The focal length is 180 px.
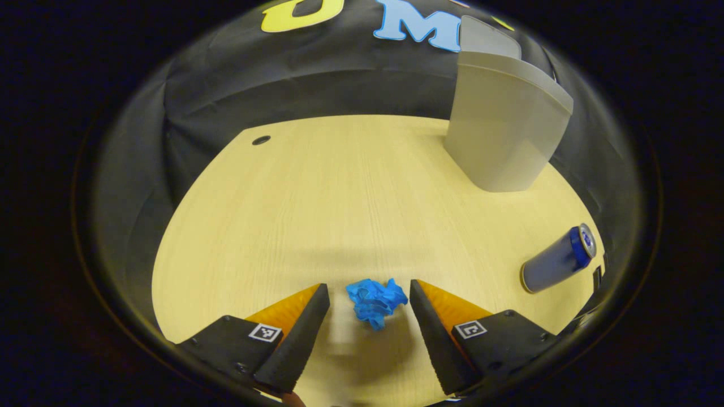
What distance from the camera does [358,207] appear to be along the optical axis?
0.240 m

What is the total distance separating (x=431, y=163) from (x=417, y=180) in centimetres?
7.0

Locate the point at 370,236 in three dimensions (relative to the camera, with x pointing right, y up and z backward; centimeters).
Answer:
(0.9, -4.0, -20.9)

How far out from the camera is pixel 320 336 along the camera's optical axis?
12.5cm

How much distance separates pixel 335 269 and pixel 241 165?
33.4 centimetres

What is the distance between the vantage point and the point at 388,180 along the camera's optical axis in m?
0.280

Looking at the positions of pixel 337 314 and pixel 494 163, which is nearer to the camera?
pixel 337 314

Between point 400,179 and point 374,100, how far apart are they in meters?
0.421

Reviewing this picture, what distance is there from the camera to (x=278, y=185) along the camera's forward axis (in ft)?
0.901

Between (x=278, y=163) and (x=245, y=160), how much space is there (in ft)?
0.353

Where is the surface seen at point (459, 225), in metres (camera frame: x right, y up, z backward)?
(0.127, -0.029, -0.216)

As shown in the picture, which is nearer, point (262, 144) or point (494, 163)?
point (494, 163)

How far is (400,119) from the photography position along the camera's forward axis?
480 millimetres

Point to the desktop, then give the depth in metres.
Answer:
(317, 198), 0.253 metres

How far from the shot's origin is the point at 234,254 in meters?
0.184

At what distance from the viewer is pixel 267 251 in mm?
190

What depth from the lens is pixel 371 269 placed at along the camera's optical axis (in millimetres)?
179

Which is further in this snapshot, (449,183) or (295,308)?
(449,183)
